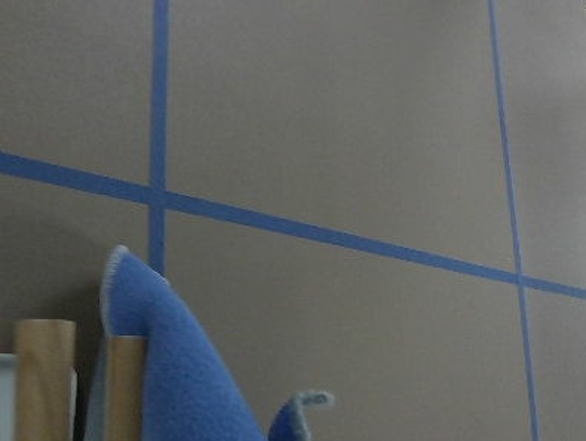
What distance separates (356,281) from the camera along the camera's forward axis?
1.586 ft

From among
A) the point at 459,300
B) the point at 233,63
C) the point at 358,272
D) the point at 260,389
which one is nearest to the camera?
the point at 260,389

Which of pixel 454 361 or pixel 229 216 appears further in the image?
pixel 454 361

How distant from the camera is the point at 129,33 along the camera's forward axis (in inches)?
15.21

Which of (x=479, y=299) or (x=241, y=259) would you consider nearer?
(x=241, y=259)

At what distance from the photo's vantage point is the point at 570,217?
763 millimetres

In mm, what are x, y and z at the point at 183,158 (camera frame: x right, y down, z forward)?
(-63, -36, 395)

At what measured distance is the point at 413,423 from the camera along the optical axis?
0.497 metres

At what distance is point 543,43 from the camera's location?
0.800 metres

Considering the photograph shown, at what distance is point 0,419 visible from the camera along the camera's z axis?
0.292m

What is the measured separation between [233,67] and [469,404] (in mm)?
323

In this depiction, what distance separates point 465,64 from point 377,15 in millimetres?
132

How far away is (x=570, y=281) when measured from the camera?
0.731 meters

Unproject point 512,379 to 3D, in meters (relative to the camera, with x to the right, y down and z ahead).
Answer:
(0.193, 0.140, 0.609)

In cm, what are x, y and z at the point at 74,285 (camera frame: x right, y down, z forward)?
(-10.6, 3.2, 33.2)

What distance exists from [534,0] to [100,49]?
0.600 metres

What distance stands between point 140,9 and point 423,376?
324 millimetres

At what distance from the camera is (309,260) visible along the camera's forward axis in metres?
0.453

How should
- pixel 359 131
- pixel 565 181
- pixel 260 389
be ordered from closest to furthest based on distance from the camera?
pixel 260 389, pixel 359 131, pixel 565 181

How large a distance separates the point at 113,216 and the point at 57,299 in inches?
2.12

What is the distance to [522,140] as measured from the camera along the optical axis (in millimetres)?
715

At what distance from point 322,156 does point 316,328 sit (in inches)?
4.77

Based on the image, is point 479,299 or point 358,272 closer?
point 358,272
